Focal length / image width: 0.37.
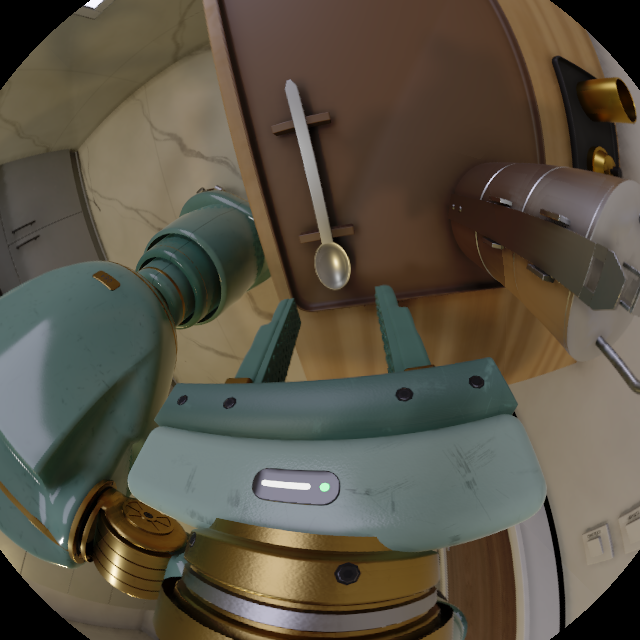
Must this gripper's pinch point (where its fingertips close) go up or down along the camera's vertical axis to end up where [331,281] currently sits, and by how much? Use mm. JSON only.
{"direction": "up", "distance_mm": 28}

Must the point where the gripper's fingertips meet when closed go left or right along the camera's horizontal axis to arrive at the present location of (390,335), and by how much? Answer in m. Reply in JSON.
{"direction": "right", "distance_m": 0.020}

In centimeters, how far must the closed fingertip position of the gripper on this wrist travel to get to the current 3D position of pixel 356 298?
10.1

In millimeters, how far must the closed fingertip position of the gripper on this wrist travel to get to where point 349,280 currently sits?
94

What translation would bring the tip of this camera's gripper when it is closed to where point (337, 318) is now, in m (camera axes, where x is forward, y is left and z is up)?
(0.118, -0.009, -0.008)

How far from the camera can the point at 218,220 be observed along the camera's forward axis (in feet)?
1.968

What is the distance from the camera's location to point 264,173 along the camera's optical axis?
0.607 ft

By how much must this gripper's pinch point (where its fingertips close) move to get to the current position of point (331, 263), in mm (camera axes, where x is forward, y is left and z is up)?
(67, 0, 44)

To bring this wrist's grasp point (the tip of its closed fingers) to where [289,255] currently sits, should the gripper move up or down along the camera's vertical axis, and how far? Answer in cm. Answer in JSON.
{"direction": "up", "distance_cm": 5.5}

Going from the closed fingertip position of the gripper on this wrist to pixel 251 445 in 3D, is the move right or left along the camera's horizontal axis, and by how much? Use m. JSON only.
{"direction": "left", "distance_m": 0.027}

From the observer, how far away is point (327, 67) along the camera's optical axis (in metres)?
0.123

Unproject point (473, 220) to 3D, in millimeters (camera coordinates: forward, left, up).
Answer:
(138, -112, 73)

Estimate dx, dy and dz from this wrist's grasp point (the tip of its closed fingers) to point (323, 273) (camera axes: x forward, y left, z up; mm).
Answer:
(70, 7, 35)

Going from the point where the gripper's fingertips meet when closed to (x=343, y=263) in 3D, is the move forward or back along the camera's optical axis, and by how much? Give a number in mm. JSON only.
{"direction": "forward", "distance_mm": 63}

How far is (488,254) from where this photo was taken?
138 millimetres

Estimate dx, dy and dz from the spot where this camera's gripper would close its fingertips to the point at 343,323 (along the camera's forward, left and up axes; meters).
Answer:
(0.121, -0.017, -0.013)

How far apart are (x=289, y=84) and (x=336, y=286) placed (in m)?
0.194

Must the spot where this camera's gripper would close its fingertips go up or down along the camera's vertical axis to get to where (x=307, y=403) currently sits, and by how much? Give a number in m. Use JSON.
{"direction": "down", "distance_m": 0.032}
